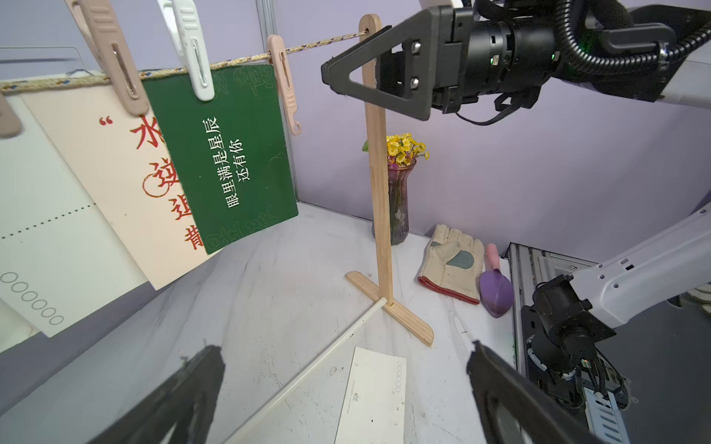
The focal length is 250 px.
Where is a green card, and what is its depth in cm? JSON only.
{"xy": [223, 136], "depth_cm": 20.7}
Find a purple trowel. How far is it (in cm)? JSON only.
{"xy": [494, 285], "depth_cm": 54.2}
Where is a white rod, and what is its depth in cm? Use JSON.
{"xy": [294, 383], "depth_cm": 40.8}
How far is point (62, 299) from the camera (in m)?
0.163
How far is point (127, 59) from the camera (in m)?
0.149
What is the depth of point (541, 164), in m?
0.570
